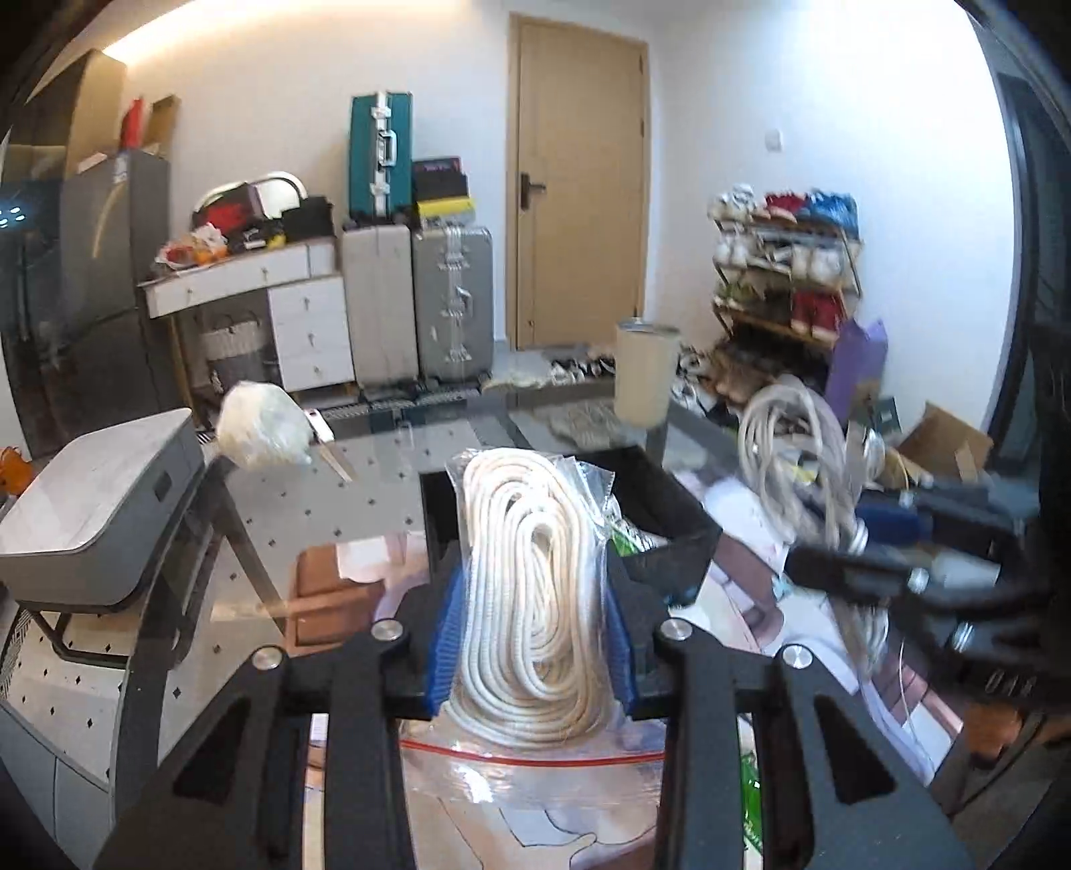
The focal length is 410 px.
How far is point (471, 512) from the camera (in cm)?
11.8
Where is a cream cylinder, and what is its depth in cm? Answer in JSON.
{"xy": [648, 351], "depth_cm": 46.0}
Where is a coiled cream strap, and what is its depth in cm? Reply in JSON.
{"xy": [529, 684], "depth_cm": 9.5}
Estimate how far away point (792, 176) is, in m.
1.273
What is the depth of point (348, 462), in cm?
44.4
